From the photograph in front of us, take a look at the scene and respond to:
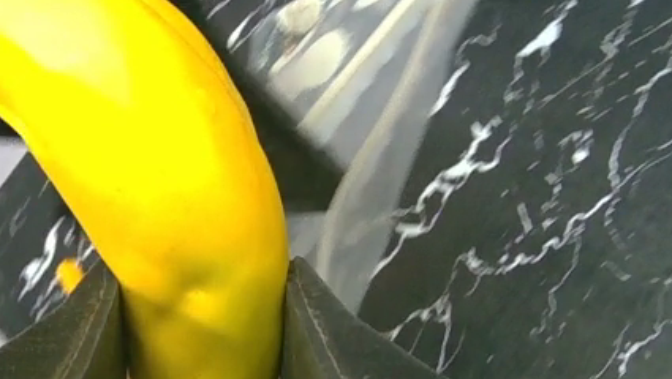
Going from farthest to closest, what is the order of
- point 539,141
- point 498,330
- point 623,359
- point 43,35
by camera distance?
1. point 539,141
2. point 498,330
3. point 623,359
4. point 43,35

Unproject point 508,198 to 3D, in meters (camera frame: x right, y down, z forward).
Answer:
(0.092, 0.005, 0.399)

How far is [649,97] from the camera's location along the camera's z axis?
395 millimetres

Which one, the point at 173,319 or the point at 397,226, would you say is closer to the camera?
the point at 173,319

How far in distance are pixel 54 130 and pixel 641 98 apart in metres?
0.360

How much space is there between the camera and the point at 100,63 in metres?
0.100

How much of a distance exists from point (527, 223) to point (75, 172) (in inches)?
12.53

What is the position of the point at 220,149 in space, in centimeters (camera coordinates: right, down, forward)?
(-1.9, -0.6, 10.8)

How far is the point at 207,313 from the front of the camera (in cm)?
11.6

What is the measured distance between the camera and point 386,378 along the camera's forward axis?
3.36 inches

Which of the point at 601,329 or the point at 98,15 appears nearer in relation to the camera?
the point at 98,15

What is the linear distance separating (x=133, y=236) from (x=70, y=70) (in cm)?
2.8

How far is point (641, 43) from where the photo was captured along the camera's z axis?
1.347 feet

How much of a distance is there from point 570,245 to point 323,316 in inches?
11.45

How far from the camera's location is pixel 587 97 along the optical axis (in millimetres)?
409

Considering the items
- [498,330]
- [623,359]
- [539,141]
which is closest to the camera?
[623,359]

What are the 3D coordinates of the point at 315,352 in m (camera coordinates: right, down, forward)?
(-0.003, 0.023, 0.096)

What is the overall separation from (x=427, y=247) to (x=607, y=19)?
0.553ft

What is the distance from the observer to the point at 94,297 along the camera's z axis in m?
0.112

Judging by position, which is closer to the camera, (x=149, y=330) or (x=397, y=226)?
(x=149, y=330)

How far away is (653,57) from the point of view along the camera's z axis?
0.404 metres

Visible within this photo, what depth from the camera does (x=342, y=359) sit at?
0.092 meters

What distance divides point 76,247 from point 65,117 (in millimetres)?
460
